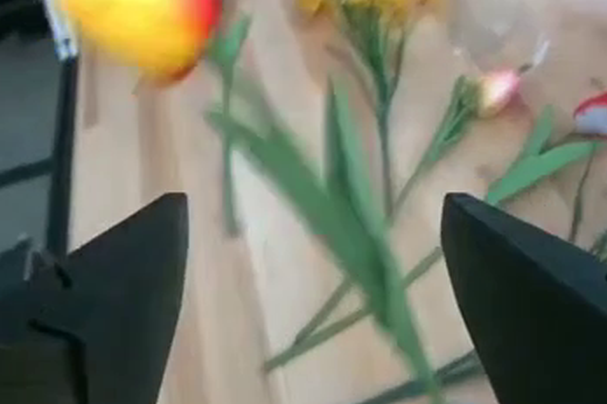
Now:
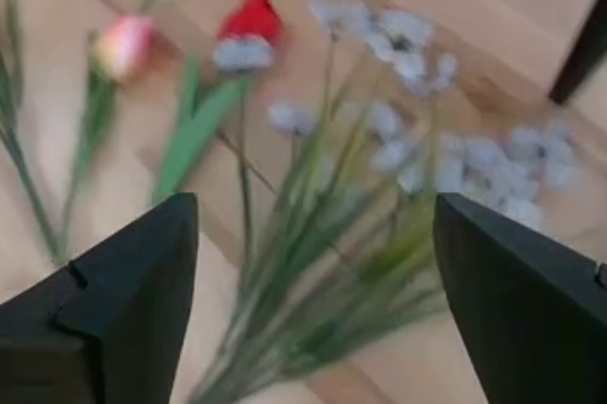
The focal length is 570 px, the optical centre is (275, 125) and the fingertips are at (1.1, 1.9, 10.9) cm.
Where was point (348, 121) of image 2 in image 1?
out of view
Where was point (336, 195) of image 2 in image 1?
out of view
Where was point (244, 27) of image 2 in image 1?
out of view
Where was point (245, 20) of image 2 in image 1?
out of view
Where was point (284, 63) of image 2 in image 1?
out of view
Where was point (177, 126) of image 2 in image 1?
[519, 160]
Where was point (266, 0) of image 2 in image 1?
out of view
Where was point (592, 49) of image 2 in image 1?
out of view
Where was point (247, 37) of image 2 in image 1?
out of view
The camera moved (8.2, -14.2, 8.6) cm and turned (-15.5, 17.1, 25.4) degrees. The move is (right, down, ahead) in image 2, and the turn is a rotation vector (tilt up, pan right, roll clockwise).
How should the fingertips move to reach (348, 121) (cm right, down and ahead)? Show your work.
Match in image 1: out of view, so can't triangulate
Depth: about 33.2 cm
Right of the camera = (x - centre x) * depth / focal length = (348 - 275) * 33.2 / 570 = 4.3 cm
Down from the camera = (y - centre y) * depth / focal length = (121 - 125) * 33.2 / 570 = -0.2 cm
Offset = (right, down, depth) - fingertips = (4.3, -0.2, 33.2) - (1.1, 1.9, 10.9) = (3.2, -2.1, 22.3) cm
Would closing now pinch that exact spot? no
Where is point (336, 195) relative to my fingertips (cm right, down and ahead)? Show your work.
Match in image 1: out of view, so can't triangulate
Depth: about 31.6 cm
Right of the camera = (x - centre x) * depth / focal length = (336 - 275) * 31.6 / 570 = 3.4 cm
Down from the camera = (y - centre y) * depth / focal length = (195 - 125) * 31.6 / 570 = 3.9 cm
Offset = (right, down, depth) - fingertips = (3.4, 3.9, 31.6) - (1.1, 1.9, 10.9) = (2.3, 2.0, 20.7) cm
Would closing now pinch that exact spot? no
